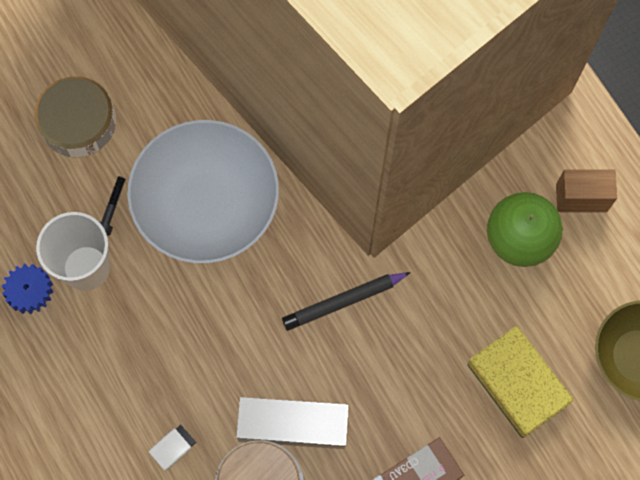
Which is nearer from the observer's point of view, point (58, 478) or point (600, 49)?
point (58, 478)

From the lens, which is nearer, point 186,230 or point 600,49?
point 186,230

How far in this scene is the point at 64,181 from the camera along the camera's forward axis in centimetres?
139.3

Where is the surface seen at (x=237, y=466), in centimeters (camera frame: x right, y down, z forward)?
(-7.7, 21.2, 118.9)

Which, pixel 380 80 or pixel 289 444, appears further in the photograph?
pixel 289 444

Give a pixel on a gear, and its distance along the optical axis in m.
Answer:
[21, 291], 1.339 m

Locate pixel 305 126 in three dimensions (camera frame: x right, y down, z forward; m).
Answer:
(-0.014, -0.109, 1.218)

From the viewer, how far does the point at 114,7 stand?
1453mm

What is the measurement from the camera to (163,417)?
1.32 metres

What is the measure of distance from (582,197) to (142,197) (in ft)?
1.53

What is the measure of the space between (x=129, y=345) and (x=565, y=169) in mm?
498

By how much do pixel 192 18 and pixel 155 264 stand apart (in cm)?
26.6

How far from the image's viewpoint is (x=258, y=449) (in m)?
1.19

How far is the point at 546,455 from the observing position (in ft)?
4.30

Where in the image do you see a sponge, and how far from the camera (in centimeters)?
[519, 381], 130.4 centimeters

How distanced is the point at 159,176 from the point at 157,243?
0.09 metres

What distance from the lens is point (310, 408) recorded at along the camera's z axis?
1290 mm

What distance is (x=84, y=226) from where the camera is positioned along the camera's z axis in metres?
1.32

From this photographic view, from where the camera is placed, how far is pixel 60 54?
1.44 m
